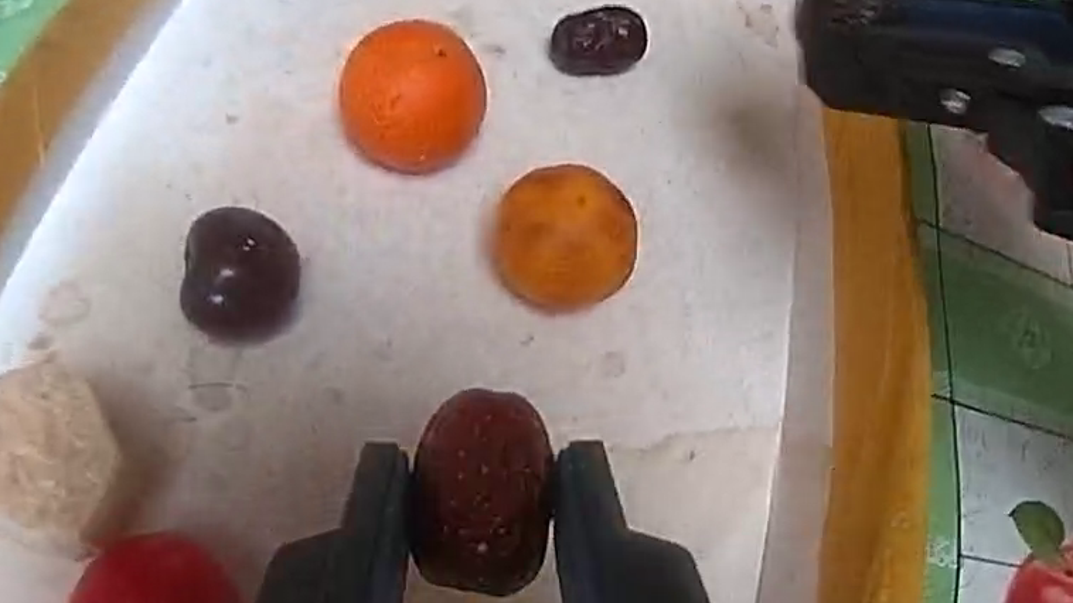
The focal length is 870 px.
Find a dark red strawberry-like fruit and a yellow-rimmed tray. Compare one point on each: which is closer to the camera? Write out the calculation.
Dark red strawberry-like fruit: at (484, 511), depth: about 11.0 cm
Yellow-rimmed tray: at (879, 174), depth: about 19.3 cm
Depths: 11.0 < 19.3
Closer to the camera: dark red strawberry-like fruit
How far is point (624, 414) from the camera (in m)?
0.189
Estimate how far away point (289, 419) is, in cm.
17.2
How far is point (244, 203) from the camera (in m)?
0.194
